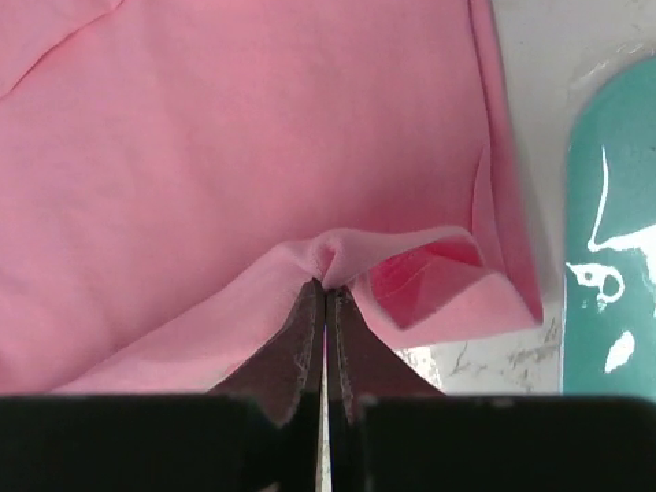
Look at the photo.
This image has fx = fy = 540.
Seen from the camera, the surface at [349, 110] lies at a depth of 215 mm.
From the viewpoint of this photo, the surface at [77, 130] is 283 mm away.
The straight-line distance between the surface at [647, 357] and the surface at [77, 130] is 282 mm.
